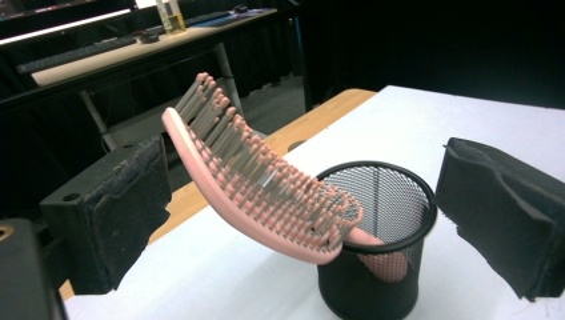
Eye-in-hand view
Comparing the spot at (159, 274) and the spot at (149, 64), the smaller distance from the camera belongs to the spot at (159, 274).
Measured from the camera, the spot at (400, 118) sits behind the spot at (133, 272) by 16.5 centimeters.
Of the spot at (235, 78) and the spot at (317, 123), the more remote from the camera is the spot at (235, 78).
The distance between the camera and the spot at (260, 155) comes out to 11.5 centimeters.
